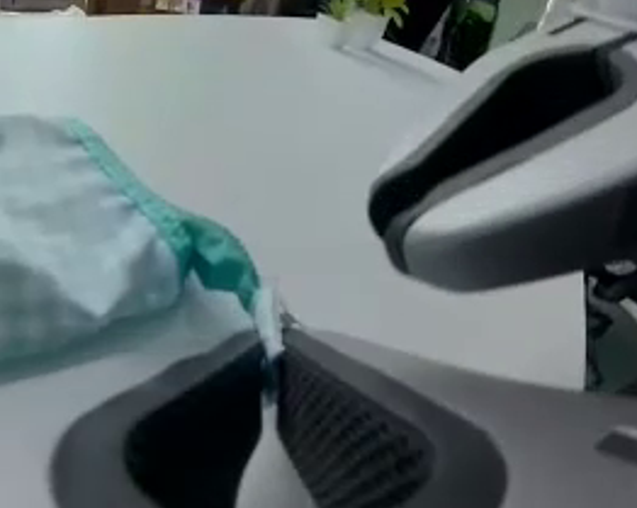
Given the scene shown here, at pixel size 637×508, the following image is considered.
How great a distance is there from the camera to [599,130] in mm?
77

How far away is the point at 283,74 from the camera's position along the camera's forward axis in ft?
1.211

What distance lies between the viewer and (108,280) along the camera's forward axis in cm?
11.5

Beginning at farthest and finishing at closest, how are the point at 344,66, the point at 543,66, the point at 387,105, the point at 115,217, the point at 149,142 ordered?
the point at 344,66
the point at 387,105
the point at 149,142
the point at 115,217
the point at 543,66

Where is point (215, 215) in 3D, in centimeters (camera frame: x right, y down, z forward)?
(-5.3, -1.9, 18.4)

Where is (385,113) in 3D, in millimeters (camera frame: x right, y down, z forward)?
(76, -149, 375)

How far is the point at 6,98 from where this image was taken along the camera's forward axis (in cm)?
18.0

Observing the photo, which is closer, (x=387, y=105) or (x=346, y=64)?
(x=387, y=105)

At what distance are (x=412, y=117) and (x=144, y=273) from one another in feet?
1.155

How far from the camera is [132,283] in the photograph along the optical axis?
0.121 m

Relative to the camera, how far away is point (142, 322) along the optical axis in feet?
0.432

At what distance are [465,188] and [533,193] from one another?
0.016m

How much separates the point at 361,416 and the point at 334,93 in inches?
14.03

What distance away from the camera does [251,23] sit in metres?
0.516

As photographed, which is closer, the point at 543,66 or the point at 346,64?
the point at 543,66

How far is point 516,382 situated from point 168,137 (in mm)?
241

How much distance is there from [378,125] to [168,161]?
0.717 feet

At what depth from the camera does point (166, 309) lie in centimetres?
13.8

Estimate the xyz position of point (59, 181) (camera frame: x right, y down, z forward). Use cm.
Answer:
(-11.2, -2.7, 13.3)

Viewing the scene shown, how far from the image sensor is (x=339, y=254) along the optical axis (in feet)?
0.645

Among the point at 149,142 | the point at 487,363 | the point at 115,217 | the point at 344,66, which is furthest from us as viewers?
the point at 344,66

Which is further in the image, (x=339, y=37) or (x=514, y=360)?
(x=339, y=37)

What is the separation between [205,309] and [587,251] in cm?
12.8
